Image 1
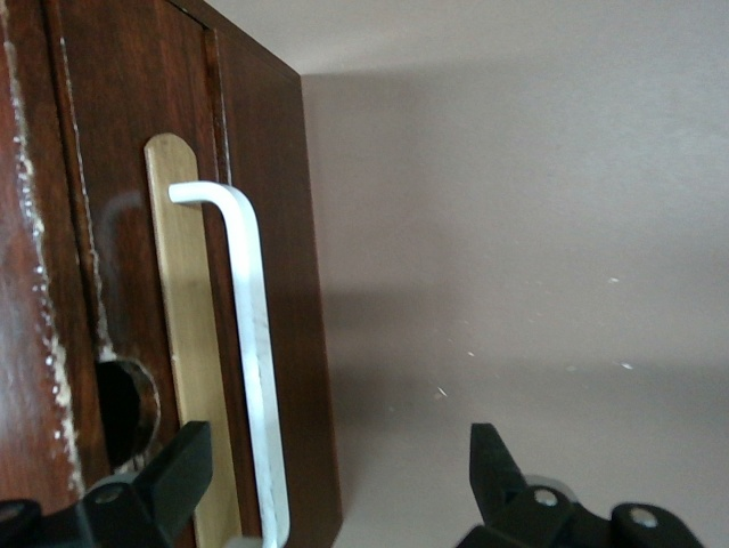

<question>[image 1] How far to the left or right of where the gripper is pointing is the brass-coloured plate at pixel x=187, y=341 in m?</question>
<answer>left 0.063 m</answer>
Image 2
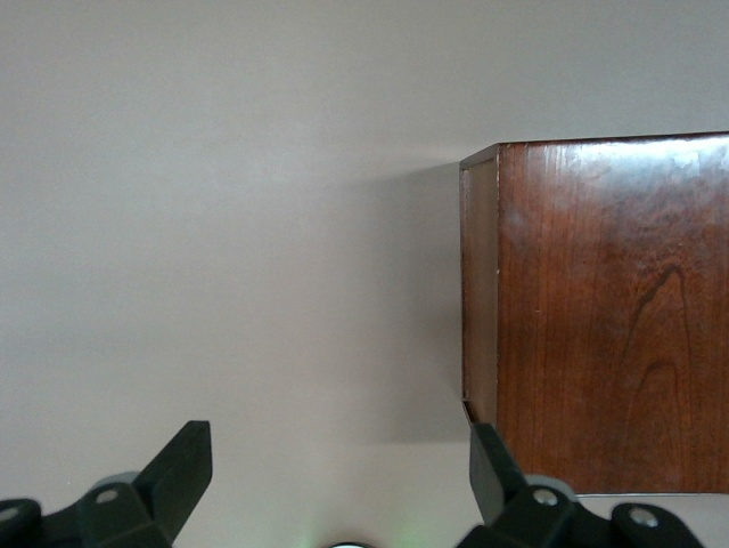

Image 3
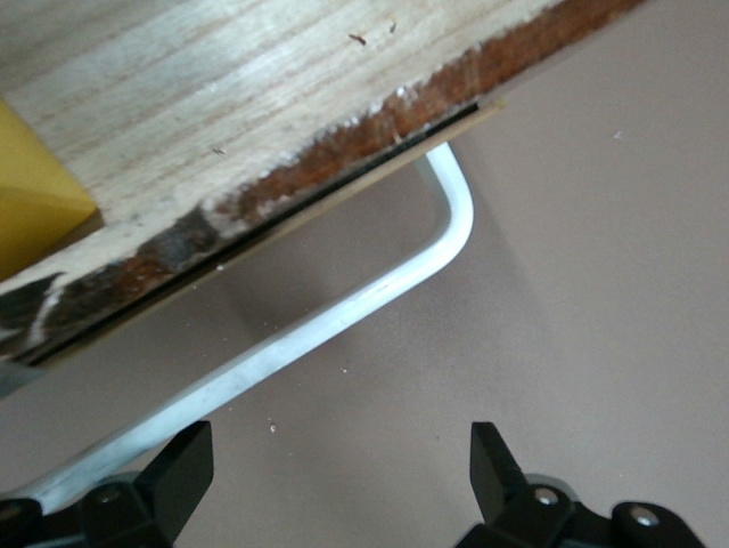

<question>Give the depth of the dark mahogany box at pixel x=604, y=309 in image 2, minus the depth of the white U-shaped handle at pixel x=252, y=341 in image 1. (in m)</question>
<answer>0.226 m</answer>
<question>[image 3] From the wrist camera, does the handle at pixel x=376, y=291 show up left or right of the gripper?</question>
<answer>right</answer>
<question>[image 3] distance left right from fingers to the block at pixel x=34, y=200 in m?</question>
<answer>left 0.077 m</answer>
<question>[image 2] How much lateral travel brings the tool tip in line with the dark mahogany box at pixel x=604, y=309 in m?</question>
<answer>right 0.225 m</answer>
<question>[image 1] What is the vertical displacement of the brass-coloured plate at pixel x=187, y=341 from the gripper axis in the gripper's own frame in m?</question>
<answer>up 0.035 m</answer>
